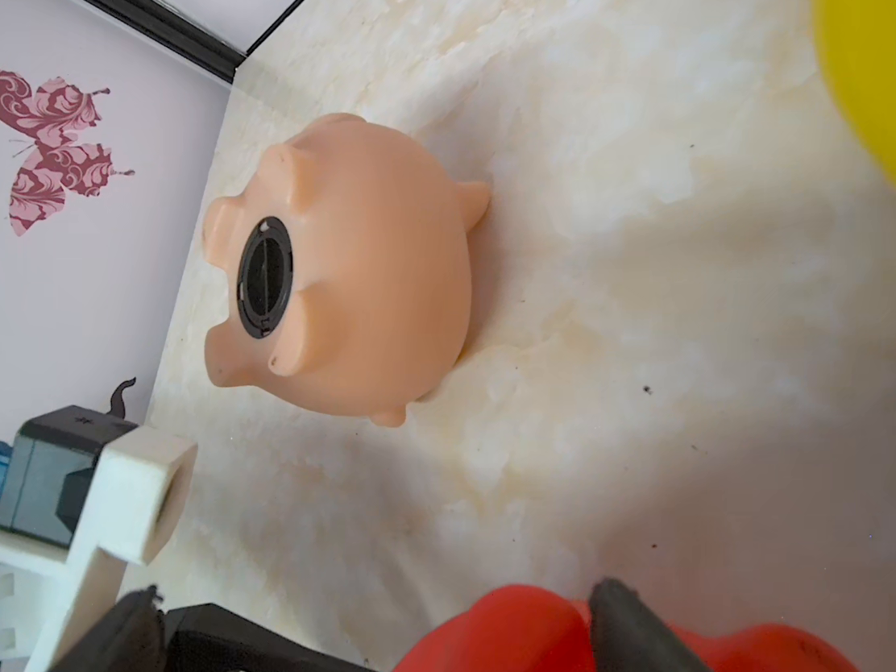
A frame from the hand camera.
the peach-pink piggy bank distance from fingertips (cm): 11.7
